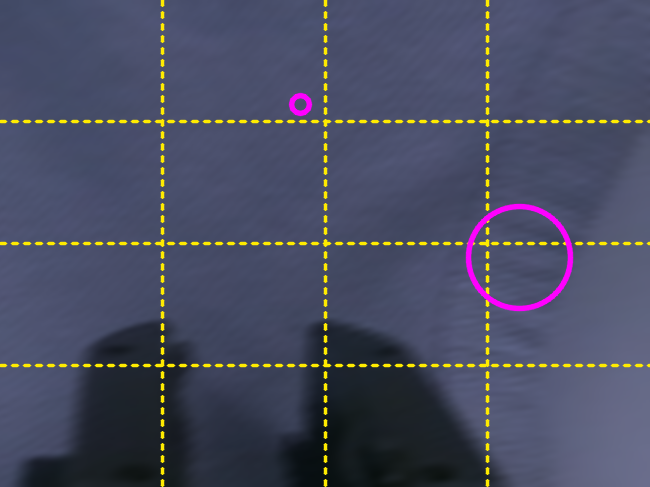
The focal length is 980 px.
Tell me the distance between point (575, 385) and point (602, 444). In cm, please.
0.9 cm
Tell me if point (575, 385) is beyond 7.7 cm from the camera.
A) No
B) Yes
B
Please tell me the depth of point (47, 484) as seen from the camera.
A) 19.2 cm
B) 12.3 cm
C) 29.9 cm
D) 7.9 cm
D
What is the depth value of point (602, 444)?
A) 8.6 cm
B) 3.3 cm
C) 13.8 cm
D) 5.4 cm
C
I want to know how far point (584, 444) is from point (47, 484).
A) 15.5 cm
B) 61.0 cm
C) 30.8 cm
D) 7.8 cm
D
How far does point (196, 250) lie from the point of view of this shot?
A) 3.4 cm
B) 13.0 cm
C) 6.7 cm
B
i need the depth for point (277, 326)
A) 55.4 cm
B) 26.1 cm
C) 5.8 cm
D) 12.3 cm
D
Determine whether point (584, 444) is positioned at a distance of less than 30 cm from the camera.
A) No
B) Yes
B
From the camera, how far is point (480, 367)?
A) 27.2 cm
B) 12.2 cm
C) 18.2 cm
B
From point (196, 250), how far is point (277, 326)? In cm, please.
1.6 cm
